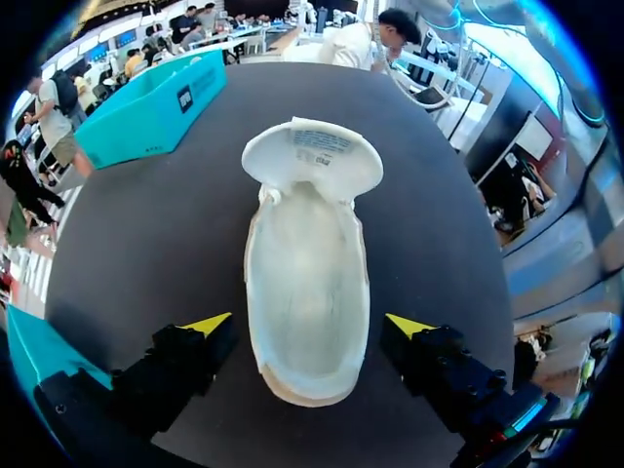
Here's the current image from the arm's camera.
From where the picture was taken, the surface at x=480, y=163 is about 52.6 inches away.
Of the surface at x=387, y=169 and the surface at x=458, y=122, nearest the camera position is the surface at x=387, y=169.
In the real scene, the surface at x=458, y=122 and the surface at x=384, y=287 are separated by 72.7 inches, point to point.
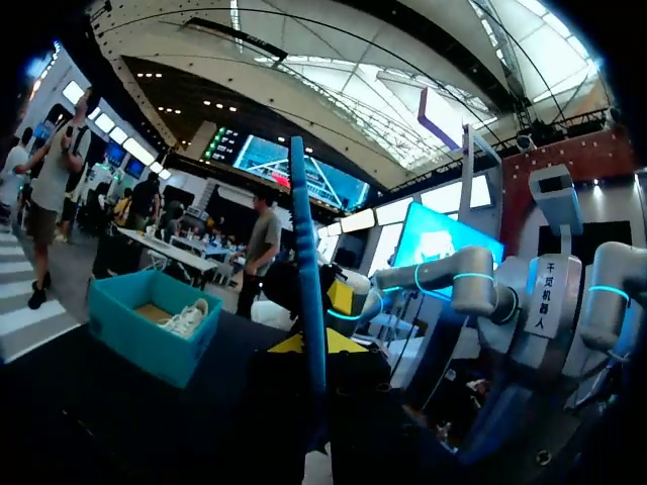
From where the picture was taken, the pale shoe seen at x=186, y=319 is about 18.8 inches away.
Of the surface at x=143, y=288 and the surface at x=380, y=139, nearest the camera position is the surface at x=143, y=288.
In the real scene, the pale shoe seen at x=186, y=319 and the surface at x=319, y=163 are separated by 266.4 inches, point to point.
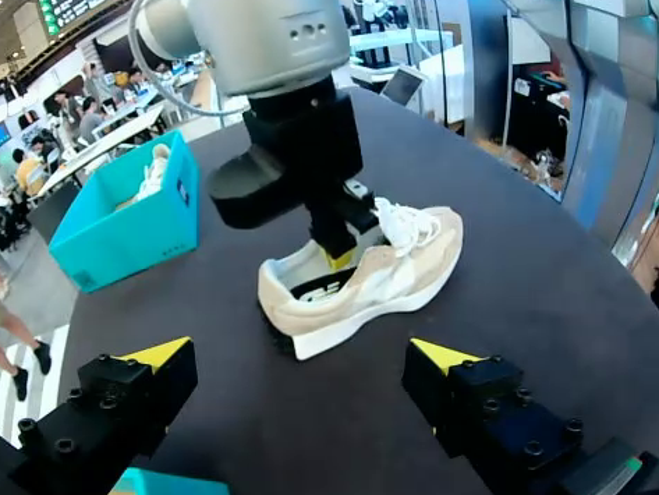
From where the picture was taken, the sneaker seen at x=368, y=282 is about 11.5 inches away.
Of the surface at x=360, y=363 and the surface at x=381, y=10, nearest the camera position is the surface at x=360, y=363.
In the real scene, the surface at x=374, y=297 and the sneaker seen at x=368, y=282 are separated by 0.9 inches, point to point.
